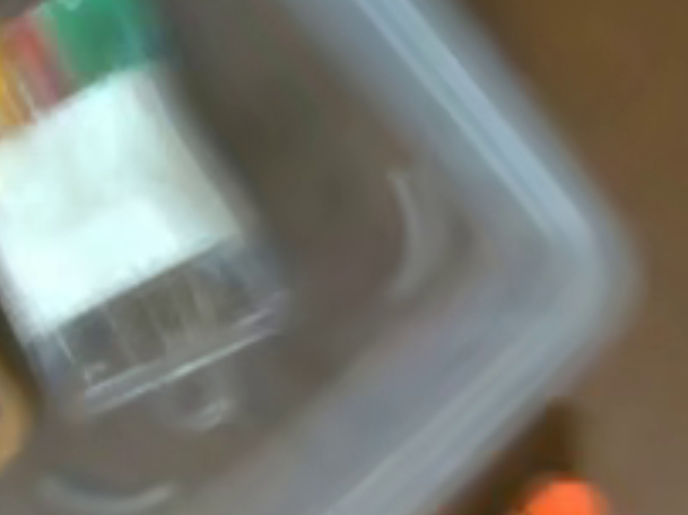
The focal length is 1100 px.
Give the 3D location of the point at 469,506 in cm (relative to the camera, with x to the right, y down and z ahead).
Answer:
(4.0, 7.9, 34.4)

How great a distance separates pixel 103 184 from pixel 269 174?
55 mm

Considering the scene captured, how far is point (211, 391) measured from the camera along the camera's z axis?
1.103 feet

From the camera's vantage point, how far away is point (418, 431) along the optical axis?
0.340m

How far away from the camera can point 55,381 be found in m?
0.334

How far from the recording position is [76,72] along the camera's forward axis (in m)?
0.303

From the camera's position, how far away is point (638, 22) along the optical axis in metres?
0.334

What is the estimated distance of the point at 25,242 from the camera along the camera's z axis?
11.64 inches

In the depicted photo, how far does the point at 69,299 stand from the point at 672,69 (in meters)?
0.191

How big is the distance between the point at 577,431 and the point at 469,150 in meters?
0.095

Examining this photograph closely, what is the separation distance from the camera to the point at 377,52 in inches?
12.99

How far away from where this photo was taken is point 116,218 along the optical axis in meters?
0.294

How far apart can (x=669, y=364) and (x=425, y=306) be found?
8.1cm

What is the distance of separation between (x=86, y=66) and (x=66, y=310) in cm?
6.6

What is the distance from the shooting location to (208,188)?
0.988ft

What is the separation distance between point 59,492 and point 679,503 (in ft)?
0.640

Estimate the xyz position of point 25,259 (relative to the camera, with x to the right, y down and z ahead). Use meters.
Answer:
(-0.083, 0.001, 0.296)

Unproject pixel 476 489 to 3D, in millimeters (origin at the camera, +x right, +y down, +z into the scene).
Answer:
(42, 74, 344)
